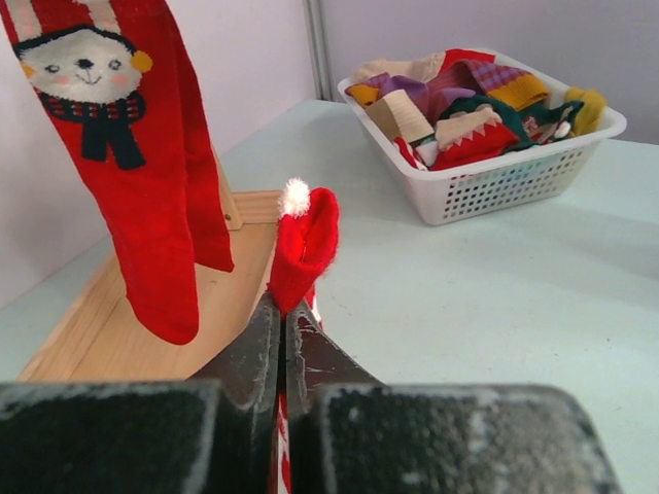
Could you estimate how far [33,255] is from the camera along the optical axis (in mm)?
579

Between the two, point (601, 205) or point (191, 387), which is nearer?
point (191, 387)

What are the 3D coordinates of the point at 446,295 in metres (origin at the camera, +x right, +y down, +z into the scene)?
(0.128, 0.054, 0.501)

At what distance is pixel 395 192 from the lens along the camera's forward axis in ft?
2.17

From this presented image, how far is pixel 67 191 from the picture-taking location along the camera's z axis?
0.59m

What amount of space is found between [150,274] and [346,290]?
0.873 ft

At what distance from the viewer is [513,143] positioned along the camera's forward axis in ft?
1.79

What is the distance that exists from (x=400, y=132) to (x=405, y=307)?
0.26m

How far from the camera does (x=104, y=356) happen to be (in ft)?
1.57

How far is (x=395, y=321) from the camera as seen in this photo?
18.89 inches

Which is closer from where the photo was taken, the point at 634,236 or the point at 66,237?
the point at 634,236

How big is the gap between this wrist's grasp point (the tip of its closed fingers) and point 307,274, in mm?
31

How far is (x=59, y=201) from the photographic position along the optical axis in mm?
588

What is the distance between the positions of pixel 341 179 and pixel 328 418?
0.68m

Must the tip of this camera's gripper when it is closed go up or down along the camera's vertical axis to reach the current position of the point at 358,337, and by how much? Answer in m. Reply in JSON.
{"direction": "down", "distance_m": 0.077}

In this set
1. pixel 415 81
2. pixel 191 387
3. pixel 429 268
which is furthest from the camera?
pixel 415 81

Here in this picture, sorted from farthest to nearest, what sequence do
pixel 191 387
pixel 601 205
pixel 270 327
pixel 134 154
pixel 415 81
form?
pixel 415 81 > pixel 601 205 > pixel 134 154 > pixel 270 327 > pixel 191 387

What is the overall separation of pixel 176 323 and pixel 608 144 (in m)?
0.67

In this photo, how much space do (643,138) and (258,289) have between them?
2.137 ft

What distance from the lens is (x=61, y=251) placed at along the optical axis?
61.1 centimetres

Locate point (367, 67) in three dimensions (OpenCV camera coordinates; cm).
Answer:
(5.9, -29.0, 72.1)

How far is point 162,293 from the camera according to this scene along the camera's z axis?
312mm

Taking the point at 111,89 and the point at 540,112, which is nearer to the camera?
the point at 111,89

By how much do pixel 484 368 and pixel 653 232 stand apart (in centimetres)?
28.2

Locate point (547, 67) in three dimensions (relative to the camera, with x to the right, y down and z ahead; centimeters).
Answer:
(34.9, -29.0, 74.4)

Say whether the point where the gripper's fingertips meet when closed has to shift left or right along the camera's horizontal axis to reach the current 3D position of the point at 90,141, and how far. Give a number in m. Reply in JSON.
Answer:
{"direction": "left", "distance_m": 0.121}

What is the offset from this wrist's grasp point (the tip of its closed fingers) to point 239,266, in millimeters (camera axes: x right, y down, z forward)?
(-103, 7, 421)
